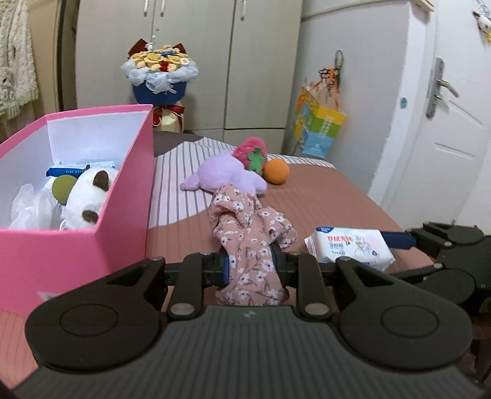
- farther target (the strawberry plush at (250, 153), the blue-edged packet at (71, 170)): strawberry plush
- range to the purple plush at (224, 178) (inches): 12.1
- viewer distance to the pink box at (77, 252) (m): 0.087
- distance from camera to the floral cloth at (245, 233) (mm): 126
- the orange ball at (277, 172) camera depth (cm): 36.0
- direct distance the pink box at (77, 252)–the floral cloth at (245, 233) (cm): 9.2
